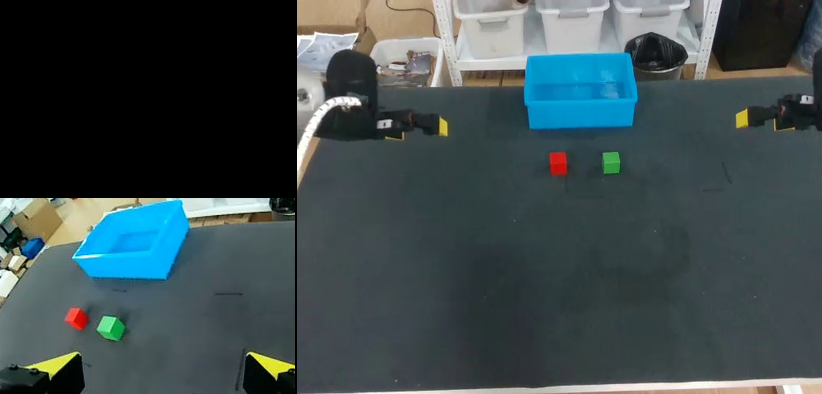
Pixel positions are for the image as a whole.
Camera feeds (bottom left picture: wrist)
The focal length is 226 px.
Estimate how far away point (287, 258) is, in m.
0.336
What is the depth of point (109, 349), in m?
0.353
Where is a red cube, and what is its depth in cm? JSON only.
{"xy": [76, 318], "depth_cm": 40.1}
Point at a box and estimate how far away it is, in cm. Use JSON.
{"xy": [127, 267], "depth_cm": 42.5}
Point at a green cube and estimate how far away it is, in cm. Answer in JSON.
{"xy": [109, 328], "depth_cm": 34.6}
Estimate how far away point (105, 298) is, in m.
0.448
